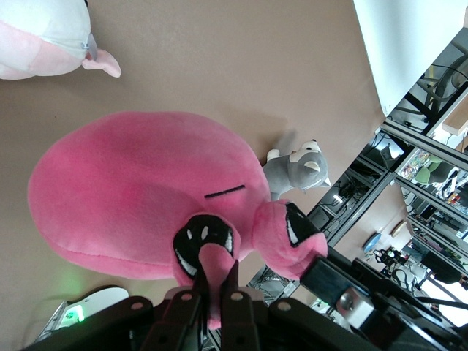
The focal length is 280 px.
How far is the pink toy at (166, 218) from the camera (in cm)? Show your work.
Actual size ≈ 13.2 cm
Endpoints: (104, 272), (250, 148)
Size in the image = √((250 − 104)² + (272 − 148)²) = 192 px
Distance = focal length × actual size ÷ size in the image = 280 × 13.2 ÷ 192 = 19.2 cm
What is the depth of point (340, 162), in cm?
111.9
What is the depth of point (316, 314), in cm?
10.5
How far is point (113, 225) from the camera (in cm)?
18.1
